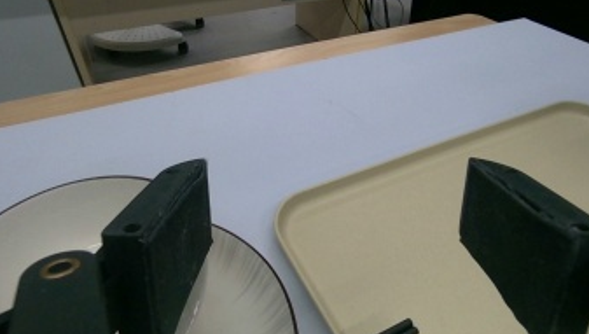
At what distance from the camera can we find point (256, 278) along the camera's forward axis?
8.82 inches

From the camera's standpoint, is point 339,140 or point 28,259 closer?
point 28,259

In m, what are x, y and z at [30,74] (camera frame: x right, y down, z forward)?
(-0.849, -0.298, 1.214)

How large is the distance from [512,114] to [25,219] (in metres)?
0.437

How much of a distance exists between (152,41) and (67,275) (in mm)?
1863

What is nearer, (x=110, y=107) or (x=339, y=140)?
(x=339, y=140)

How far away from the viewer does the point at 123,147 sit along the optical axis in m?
0.350

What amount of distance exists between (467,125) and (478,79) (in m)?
0.111

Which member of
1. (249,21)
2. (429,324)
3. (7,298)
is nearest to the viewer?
(7,298)

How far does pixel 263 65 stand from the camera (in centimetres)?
51.7

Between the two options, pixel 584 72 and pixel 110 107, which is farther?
pixel 584 72

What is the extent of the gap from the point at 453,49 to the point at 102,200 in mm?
497

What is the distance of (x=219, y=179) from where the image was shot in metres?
0.320

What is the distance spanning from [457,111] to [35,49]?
129.6 centimetres

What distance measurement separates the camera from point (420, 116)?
0.397 m

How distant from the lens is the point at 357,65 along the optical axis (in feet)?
1.592

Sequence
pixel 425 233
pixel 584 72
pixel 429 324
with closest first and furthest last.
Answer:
pixel 429 324
pixel 425 233
pixel 584 72

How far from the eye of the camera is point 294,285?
0.245 metres

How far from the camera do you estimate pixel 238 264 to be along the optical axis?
23.2cm

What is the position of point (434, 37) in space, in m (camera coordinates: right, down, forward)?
(0.211, -0.195, 0.565)

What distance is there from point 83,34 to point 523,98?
1.298 meters

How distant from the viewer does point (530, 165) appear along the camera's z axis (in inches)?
13.26

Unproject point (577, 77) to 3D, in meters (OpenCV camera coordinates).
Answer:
(0.359, -0.113, 0.472)
